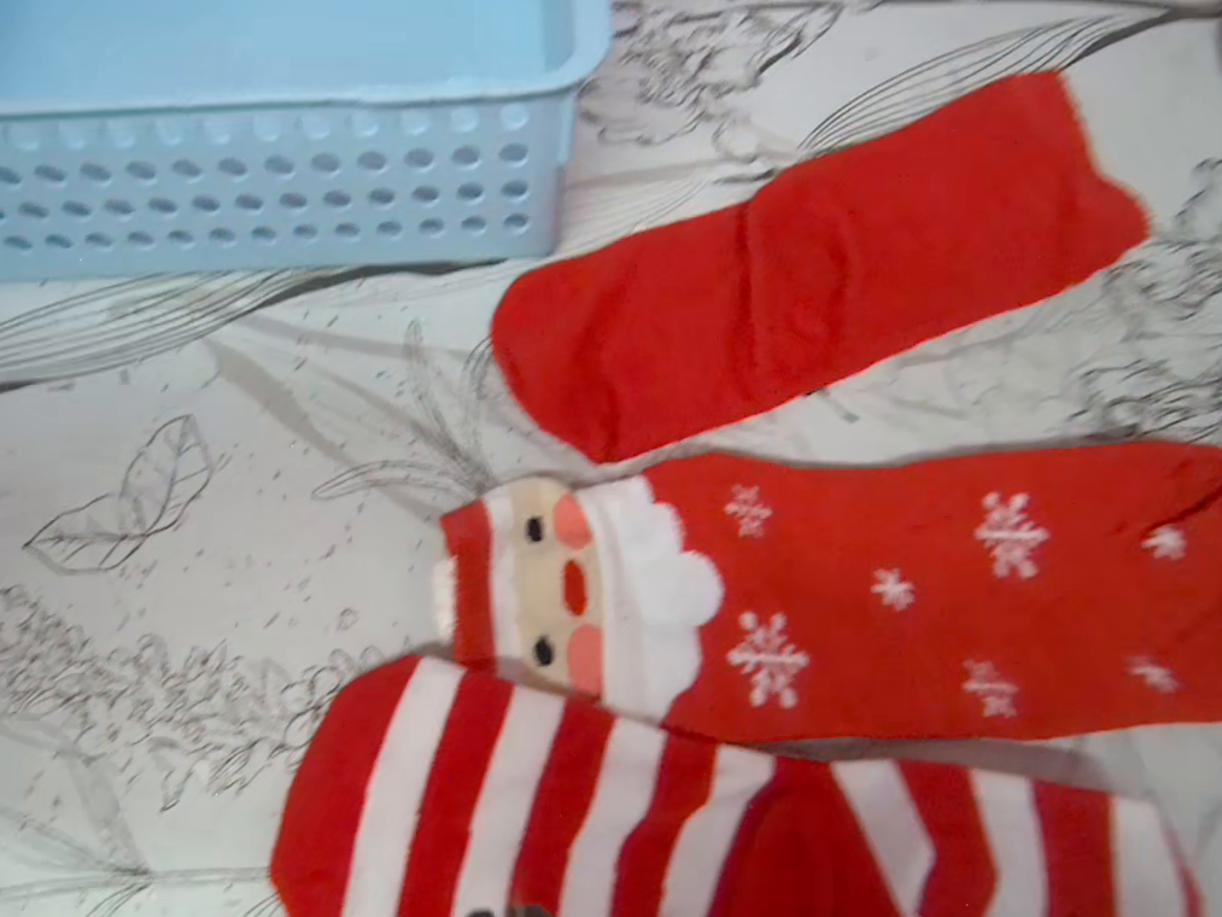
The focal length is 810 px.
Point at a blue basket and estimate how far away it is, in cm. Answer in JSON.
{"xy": [212, 24], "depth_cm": 36.2}
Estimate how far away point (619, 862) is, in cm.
22.0
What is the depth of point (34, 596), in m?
0.264
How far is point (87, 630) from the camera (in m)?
0.258
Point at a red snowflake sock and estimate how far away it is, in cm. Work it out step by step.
Location: (1024, 593)
Edges: (869, 467), (877, 736)
Size in pixels = √((877 − 869)² + (736 − 467)²) = 269 px
Physical size ≈ 7.7 cm
Depth = focal length × physical size ÷ size in pixels = 810 × 7.7 ÷ 269 = 23.2 cm
